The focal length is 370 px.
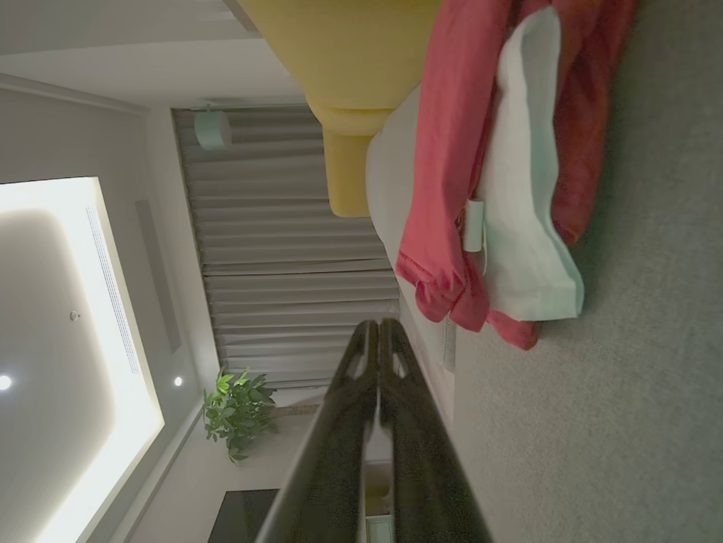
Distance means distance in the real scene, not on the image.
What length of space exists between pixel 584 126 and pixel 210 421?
387.7 cm

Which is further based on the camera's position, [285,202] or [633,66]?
[285,202]

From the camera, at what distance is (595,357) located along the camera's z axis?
162mm

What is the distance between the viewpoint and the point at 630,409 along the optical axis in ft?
0.461

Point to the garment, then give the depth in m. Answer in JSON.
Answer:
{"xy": [495, 173], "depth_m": 0.168}

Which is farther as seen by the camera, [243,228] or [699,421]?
[243,228]

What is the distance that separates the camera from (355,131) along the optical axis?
225.6cm

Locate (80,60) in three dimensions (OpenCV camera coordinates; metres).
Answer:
(-1.327, -0.997, 1.829)

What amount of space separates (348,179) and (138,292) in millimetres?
2055

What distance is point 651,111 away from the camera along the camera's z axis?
0.439 feet

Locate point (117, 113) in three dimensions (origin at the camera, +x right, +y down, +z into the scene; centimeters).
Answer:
(-195.8, -126.3, 310.4)

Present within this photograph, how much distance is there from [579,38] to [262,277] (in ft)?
13.003

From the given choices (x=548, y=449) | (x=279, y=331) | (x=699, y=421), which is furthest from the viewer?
(x=279, y=331)

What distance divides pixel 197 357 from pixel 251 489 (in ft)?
5.525

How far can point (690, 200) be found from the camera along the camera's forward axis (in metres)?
0.118

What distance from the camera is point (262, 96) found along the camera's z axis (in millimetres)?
3033

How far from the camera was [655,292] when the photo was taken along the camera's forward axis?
0.429 ft

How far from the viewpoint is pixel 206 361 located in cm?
411.2
